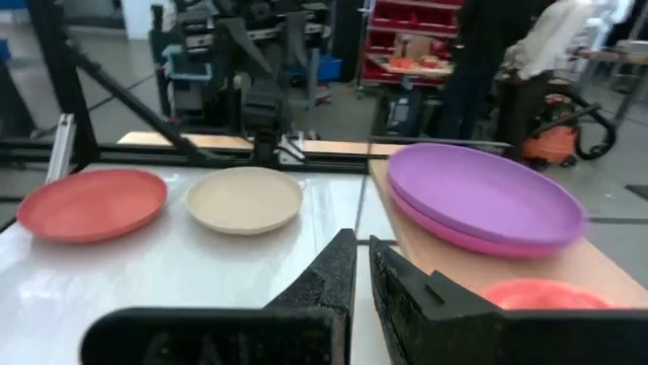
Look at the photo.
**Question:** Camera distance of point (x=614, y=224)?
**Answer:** 2.114 m

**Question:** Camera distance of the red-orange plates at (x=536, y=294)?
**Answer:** 0.229 m

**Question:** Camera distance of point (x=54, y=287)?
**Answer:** 0.394 m

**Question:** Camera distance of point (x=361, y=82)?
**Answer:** 3.750 m

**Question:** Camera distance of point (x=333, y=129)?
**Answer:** 3.060 m

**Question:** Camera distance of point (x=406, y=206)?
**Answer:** 0.313 m

